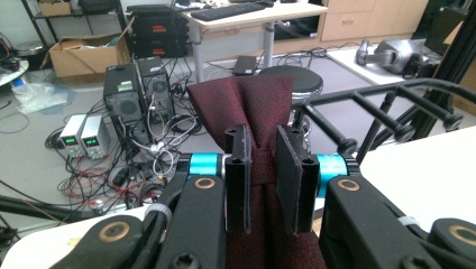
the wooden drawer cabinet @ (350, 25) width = 25.2 centimetres
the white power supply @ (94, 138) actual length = 25.1 centimetres
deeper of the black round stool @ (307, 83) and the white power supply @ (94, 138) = the white power supply
